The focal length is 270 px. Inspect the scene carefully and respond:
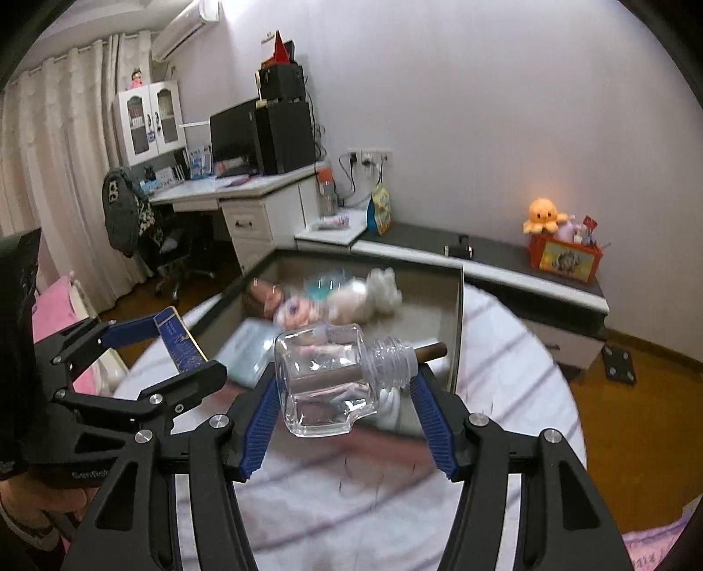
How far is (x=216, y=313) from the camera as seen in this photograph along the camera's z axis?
307 millimetres

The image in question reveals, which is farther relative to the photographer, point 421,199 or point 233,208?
point 421,199

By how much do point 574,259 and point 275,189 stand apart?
4.351 ft

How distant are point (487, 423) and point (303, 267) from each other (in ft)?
1.19

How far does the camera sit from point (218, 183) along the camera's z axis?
1347 millimetres

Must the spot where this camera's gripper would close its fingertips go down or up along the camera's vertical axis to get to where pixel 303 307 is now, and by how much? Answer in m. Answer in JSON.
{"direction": "up", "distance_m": 0.029}

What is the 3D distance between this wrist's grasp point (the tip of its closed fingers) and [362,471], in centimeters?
12.2

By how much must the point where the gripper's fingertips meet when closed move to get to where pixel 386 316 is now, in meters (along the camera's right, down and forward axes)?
(0.050, -0.018, 0.210)

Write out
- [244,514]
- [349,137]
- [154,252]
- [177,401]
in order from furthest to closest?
[154,252] > [349,137] > [244,514] > [177,401]

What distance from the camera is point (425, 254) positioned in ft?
3.55

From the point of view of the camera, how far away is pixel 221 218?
2.09m

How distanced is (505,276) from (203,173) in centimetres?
219.6

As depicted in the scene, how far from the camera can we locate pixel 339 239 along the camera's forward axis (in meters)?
1.20

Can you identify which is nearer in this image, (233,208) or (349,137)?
(233,208)

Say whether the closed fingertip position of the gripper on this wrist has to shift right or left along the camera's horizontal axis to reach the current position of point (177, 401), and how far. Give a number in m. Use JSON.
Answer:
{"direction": "left", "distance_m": 0.081}

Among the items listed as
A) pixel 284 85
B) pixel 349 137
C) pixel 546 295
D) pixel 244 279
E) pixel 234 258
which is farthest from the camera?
pixel 234 258

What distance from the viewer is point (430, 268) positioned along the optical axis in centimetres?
33.8

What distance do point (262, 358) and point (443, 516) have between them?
0.22 meters

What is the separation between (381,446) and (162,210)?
6.619ft

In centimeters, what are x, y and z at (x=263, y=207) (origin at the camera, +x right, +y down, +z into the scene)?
(-35.0, -40.0, 106.3)

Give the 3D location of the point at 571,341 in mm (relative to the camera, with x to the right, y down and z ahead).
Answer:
(935, 164, 831)

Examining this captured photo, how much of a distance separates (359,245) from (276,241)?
1.244ft

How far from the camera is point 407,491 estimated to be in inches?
6.78

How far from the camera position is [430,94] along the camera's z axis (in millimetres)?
916

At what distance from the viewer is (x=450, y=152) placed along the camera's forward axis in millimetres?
1044

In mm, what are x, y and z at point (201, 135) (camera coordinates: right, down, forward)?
(-1182, -1358, 1675)

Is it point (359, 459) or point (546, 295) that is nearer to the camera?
point (359, 459)
